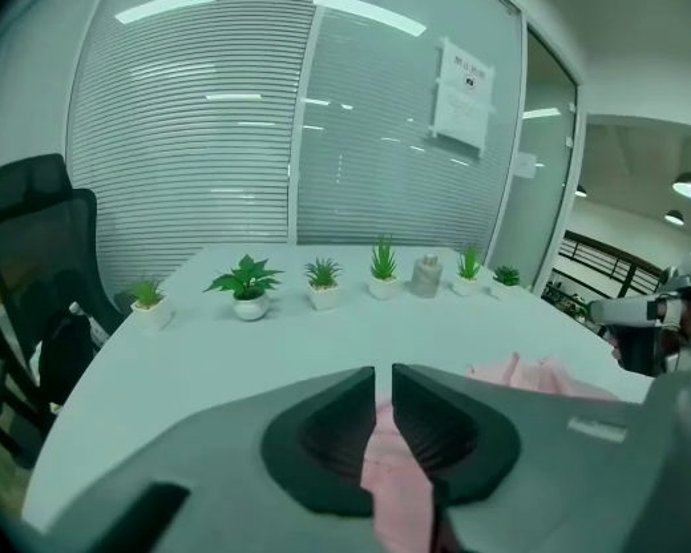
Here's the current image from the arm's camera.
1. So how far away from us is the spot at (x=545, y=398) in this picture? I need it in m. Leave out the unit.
0.044
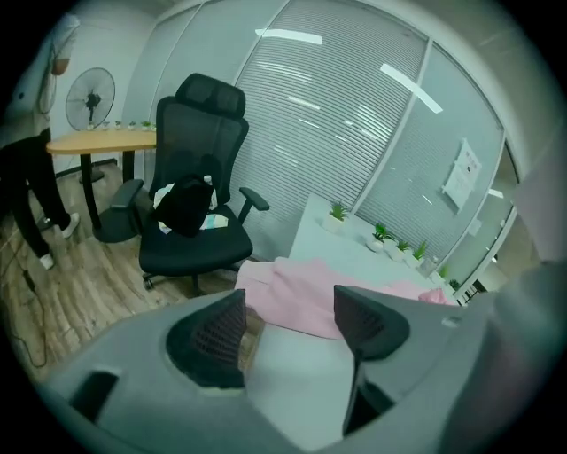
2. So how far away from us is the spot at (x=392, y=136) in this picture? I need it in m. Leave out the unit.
0.597
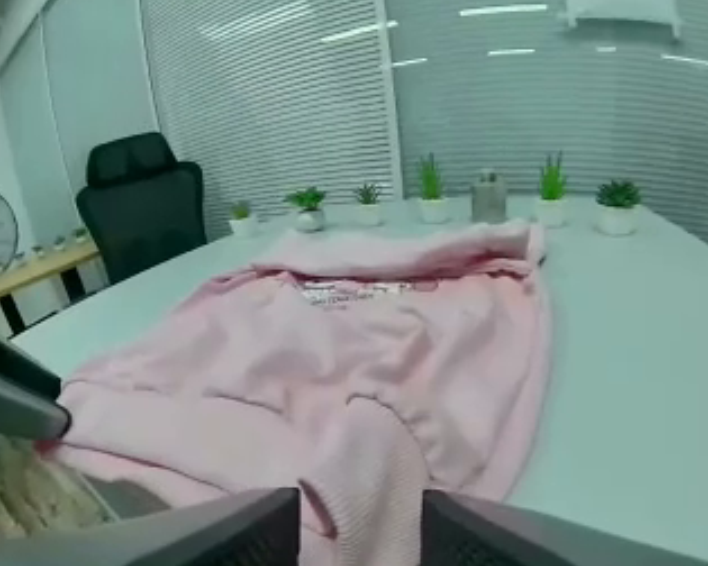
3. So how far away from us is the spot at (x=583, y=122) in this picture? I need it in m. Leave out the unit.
0.829
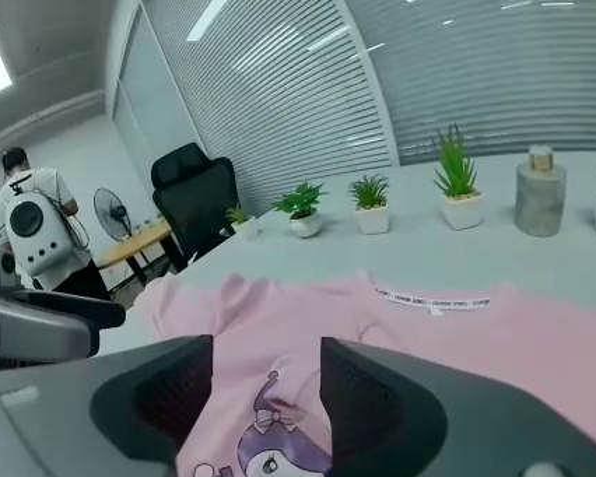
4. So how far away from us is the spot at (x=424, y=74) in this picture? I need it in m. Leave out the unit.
0.488
